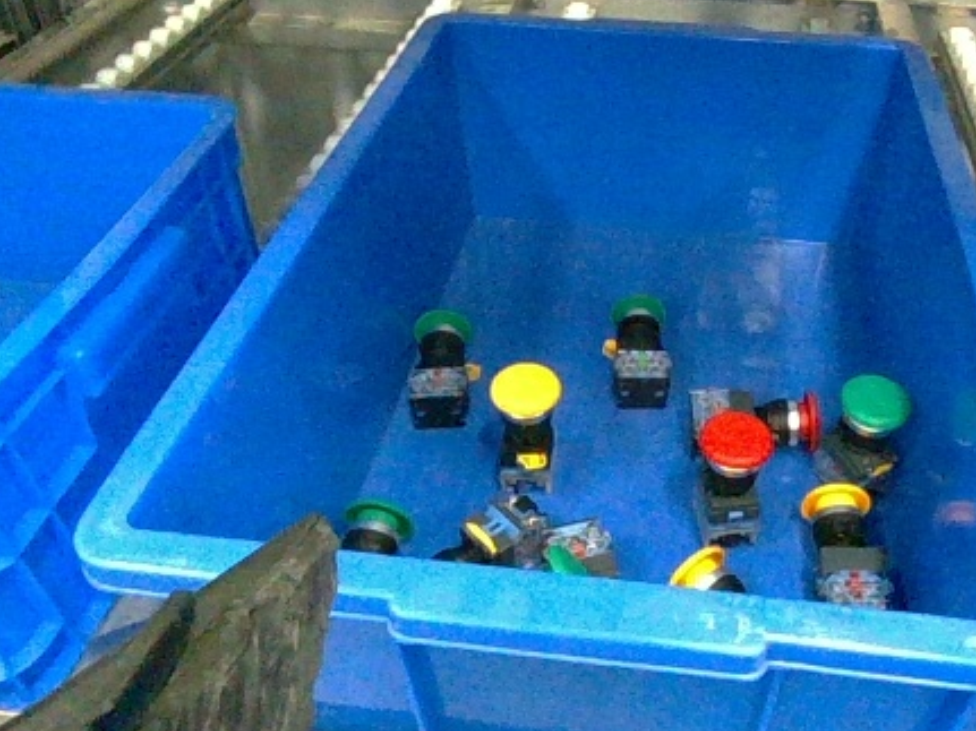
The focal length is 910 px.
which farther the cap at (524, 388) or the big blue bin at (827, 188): the big blue bin
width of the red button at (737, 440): 4 cm
